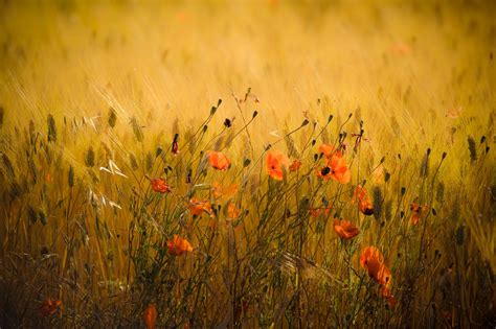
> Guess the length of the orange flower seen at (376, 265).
0.07 m
